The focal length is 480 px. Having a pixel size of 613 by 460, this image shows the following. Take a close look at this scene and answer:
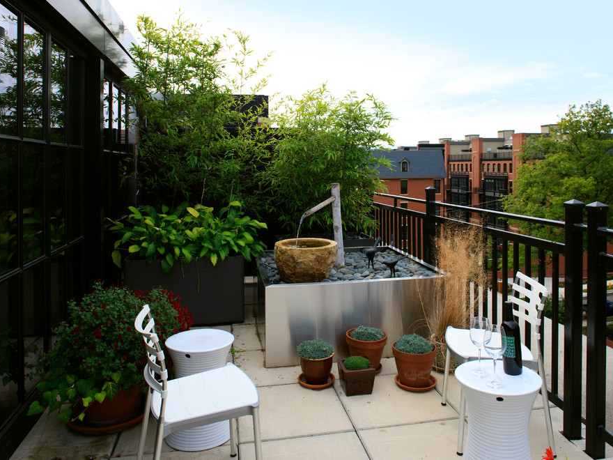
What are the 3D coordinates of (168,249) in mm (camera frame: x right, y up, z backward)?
(-1104, -159, -3880)

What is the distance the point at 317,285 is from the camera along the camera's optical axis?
3308 mm

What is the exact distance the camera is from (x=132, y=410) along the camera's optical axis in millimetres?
2452

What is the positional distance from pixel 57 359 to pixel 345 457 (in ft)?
4.65

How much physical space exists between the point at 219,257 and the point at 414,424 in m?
2.11

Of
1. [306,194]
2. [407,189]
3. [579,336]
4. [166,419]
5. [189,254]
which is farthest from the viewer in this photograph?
[407,189]

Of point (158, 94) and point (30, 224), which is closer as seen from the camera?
point (30, 224)

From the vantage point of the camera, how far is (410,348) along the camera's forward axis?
113 inches

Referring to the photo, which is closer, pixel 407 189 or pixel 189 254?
pixel 189 254

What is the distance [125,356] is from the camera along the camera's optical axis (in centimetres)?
228

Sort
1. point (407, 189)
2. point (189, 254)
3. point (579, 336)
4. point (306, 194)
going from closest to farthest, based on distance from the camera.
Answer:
point (579, 336)
point (189, 254)
point (306, 194)
point (407, 189)

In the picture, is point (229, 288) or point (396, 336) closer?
point (396, 336)

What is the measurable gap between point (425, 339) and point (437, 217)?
113 cm

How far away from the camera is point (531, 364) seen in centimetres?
229

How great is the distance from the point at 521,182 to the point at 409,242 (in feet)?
89.1

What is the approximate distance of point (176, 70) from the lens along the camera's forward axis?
4.28 meters

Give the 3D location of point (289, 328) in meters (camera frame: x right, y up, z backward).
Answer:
(-0.12, -0.67, -3.29)

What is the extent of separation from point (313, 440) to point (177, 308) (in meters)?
1.06

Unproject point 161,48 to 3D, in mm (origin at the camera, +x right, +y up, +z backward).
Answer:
(-1308, 1635, -4355)

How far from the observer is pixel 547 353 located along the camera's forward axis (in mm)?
3641

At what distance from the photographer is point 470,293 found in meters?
3.22

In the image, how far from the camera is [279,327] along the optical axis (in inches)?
129

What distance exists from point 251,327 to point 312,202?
153 cm
